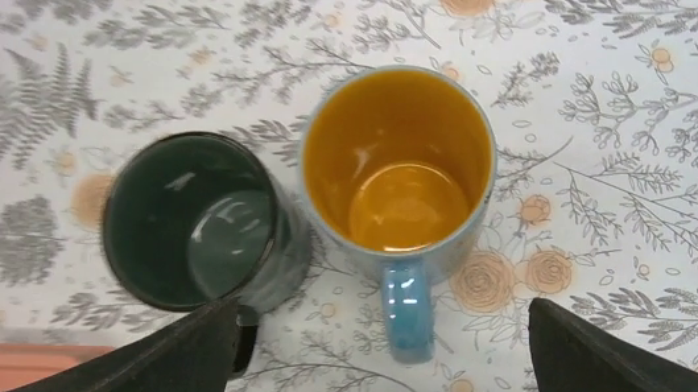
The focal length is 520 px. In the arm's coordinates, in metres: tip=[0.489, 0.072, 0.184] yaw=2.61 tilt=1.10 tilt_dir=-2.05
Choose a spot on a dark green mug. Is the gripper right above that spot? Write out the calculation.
Dark green mug: pixel (202, 227)
Spot straight below the gripper: (399, 330)
Error right in the image ≈ -0.132 m
Error up in the image ≈ 0.071 m
Image right, in the arm's axes = (cos(yaw), sin(yaw)) = (cos(2.61), sin(2.61)) = (-0.862, 0.507)
Image up, in the arm's axes = (-sin(yaw), cos(yaw)) = (-0.507, -0.862)
Move = error right × image right + error up × image up = -0.132 × (-0.862, 0.507) + 0.071 × (-0.507, -0.862) = (0.078, -0.128) m
Target = tip + move = (0.489, 0.072) + (0.078, -0.128) = (0.567, -0.056) m
Length of the move = √(0.078² + (-0.128)²) = 0.150 m
Lined up (within 0.02 m)? 0.150 ≥ 0.02, so no
